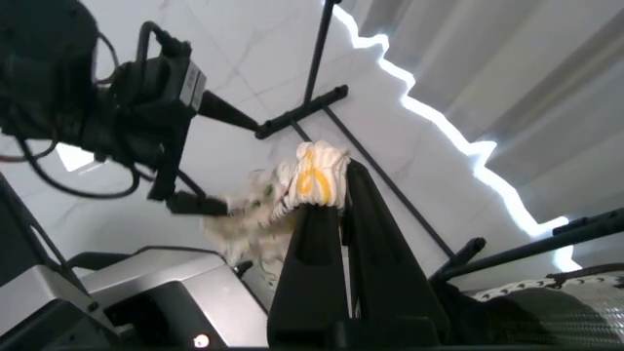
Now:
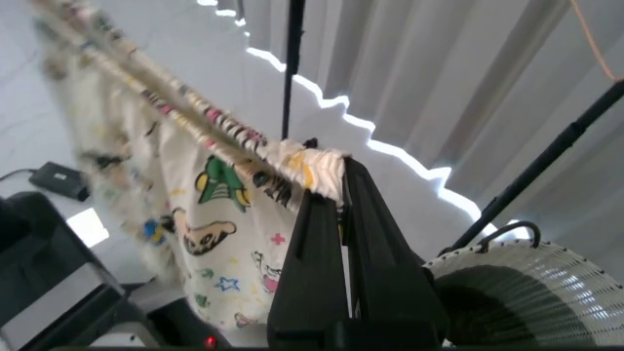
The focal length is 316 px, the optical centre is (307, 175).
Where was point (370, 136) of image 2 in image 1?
[407, 93]
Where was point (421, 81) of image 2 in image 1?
[492, 33]
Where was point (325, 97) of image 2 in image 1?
[361, 34]
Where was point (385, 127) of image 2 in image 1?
[427, 86]
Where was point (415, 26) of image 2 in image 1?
out of view
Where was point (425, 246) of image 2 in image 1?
[450, 227]
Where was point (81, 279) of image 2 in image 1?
[27, 288]
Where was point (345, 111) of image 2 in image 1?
[382, 55]
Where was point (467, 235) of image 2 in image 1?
[524, 249]
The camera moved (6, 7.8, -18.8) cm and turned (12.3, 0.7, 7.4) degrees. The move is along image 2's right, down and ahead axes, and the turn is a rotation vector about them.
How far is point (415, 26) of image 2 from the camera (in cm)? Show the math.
In image 1: out of view, so can't triangulate
Estimated depth: about 111.6 cm
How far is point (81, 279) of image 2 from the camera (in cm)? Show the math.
In image 1: (27, 288)
Lens distortion: small
With the camera's turn undone = (27, 288) rotated by (-12.3, -0.7, -7.4) degrees = (8, 417)
Shift in y = 417 - 279 = 138 px
Pixels from centre = 417 - 175 = 242 px
Depth = (focal length * move down - pixels from centre * move ahead) / shift = (316 * 7.8 - 242 * (-18.8)) / 138 = (2464.8 - (-4549.6)) / 138 = 7014.4 / 138 = 50.8 cm
